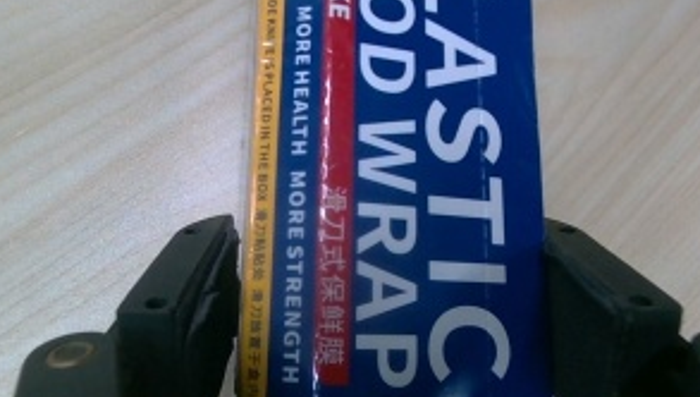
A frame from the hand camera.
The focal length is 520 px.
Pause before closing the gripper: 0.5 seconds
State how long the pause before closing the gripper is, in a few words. 0.5 seconds
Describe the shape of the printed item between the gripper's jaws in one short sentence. It is a long rectangular box.
I need the depth offset of the spot at <545, 132> relative to the spot at <490, 15>, please. 7.1 centimeters.
What distance separates the long blue-and-yellow plastic wrap box near <404, 173> from the camera? 7.3 centimeters.
How far is the spot at <545, 132> located from the long blue-and-yellow plastic wrap box near <404, 173>? 9.7 centimeters.
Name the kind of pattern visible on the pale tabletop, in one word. Woodgrain
Do you think the spot at <579, 221> or the spot at <309, 144> is closer to the camera? The spot at <309, 144>.
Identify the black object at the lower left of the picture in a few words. A gripper jaw
